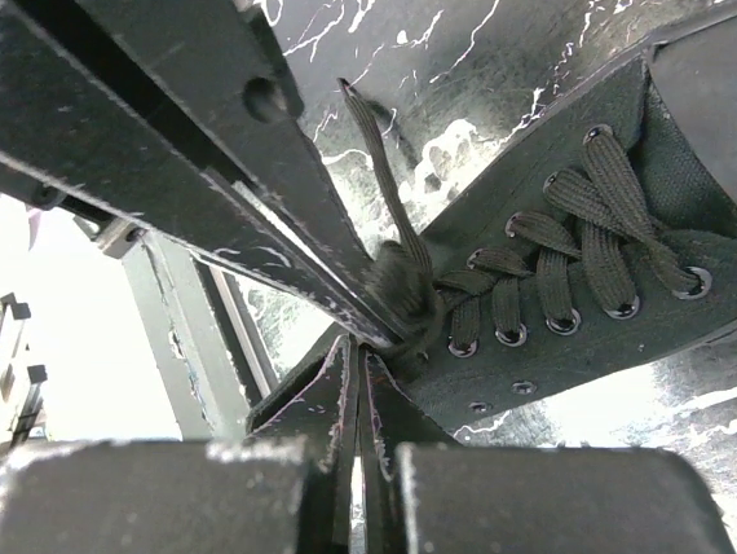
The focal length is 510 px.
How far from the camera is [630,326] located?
13.9 centimetres

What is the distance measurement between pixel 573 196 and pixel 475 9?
0.364ft

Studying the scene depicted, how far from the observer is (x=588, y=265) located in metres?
0.136

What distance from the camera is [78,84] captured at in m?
0.079

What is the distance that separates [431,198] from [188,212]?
149 mm

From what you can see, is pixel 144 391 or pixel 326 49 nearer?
pixel 326 49

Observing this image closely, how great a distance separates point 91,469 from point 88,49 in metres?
0.073

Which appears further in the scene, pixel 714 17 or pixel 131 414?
pixel 131 414

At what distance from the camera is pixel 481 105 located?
0.212m

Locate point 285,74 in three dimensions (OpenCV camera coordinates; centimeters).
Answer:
(-1.6, -4.0, 10.0)

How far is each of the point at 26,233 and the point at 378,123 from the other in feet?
2.192

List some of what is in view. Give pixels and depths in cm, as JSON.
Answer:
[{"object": "laced eyelets", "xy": [564, 322], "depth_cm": 14.6}]

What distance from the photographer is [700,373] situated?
0.166 meters

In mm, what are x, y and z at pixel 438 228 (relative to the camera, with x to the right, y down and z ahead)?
(26, -18, 191)

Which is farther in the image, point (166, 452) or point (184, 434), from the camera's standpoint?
point (184, 434)

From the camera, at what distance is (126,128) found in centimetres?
8.8

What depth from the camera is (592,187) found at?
13.9 cm

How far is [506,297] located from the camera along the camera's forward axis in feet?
0.492
